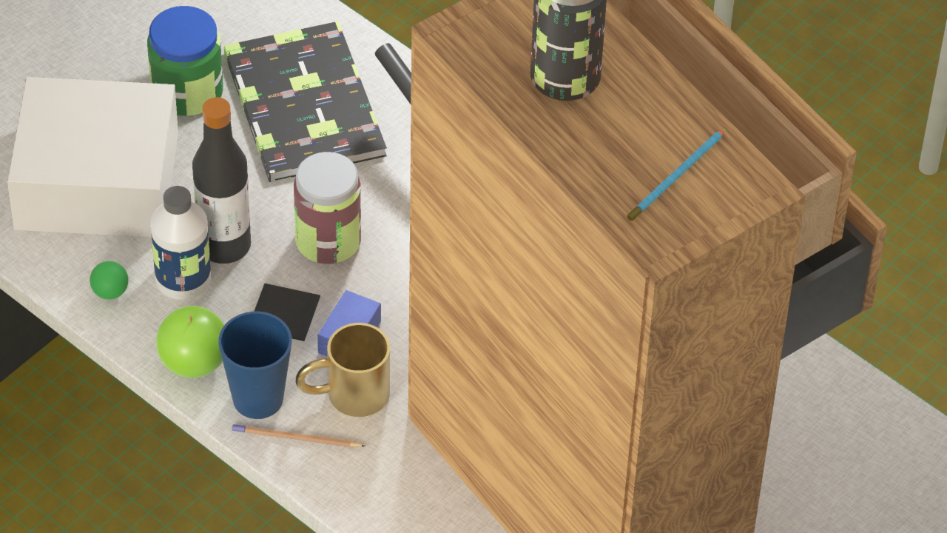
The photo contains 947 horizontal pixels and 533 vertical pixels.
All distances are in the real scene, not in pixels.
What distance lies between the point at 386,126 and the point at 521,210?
0.785 metres

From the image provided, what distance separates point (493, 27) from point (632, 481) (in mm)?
455

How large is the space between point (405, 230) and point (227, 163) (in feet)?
0.834

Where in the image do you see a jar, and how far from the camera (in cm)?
(327, 208), 372.0 cm

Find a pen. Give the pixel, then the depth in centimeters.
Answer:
(675,175), 307.2 centimeters

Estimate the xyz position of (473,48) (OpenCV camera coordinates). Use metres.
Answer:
(0.000, -0.204, 3.173)

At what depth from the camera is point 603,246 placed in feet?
10.009

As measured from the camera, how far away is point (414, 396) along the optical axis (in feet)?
11.887

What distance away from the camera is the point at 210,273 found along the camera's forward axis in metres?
3.775

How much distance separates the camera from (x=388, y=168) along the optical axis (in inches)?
153.06

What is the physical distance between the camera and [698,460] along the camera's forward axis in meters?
3.301

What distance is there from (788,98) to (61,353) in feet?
5.692

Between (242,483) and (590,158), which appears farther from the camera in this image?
(242,483)

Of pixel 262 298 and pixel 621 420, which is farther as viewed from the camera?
pixel 262 298

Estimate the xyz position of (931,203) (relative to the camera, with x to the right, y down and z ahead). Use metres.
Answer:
(0.655, -0.089, 4.847)

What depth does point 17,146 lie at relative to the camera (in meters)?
3.783

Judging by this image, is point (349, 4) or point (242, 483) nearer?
point (242, 483)

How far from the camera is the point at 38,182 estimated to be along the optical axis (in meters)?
3.752

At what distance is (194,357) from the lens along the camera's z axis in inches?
143.60
